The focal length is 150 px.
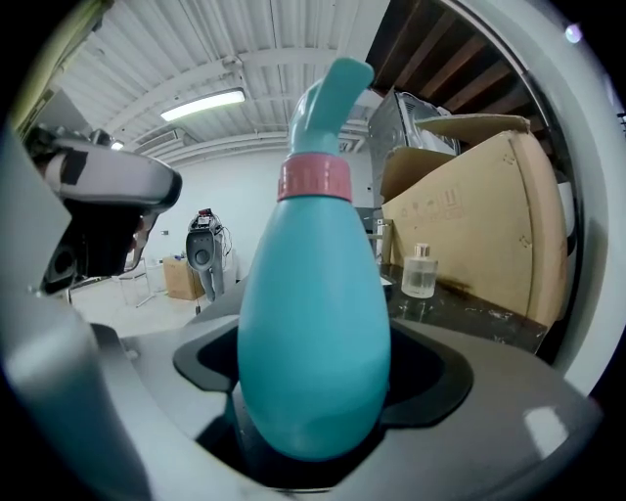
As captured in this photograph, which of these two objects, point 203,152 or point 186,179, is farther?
point 186,179

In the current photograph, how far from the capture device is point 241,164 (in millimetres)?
2355

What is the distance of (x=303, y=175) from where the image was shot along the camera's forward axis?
0.210 ft

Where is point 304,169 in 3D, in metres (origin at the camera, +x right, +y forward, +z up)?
(-0.005, 0.064, 0.036)

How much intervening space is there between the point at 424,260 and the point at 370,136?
132.2 centimetres

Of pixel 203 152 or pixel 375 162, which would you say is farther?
pixel 203 152

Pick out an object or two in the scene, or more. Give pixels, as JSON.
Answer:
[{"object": "cardboard box", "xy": [470, 226]}, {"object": "small glass bottle", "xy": [418, 272]}]

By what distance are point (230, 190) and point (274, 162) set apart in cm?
94.4

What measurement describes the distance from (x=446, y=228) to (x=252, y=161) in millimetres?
2964

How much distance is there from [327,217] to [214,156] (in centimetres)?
332.0

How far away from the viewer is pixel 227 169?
2344mm

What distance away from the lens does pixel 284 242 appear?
0.199 feet

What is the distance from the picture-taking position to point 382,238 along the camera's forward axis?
1.671 ft

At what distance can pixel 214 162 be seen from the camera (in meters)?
2.305

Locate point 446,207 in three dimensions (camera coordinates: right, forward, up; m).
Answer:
(0.286, 0.254, 0.086)

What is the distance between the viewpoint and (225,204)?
7.882 ft

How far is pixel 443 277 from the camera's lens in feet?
0.952

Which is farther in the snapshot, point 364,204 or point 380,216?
point 364,204
